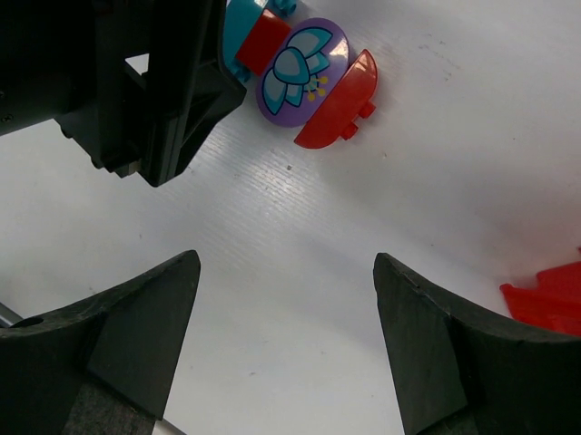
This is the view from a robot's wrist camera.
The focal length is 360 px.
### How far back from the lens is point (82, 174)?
0.291 meters.

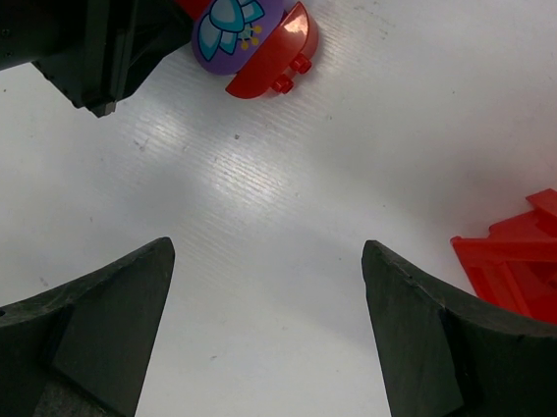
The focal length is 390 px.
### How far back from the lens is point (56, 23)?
0.140 meters.

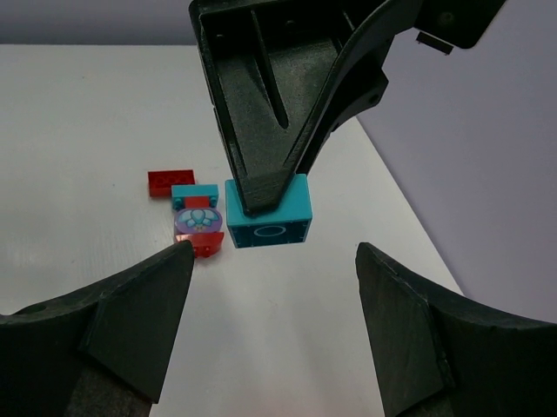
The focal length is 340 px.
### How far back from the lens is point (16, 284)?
0.383 meters.

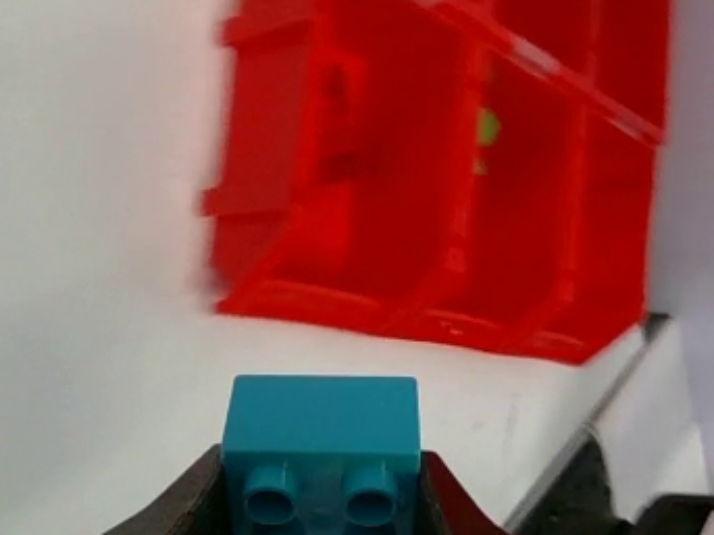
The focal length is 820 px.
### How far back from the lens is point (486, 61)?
0.487 meters.

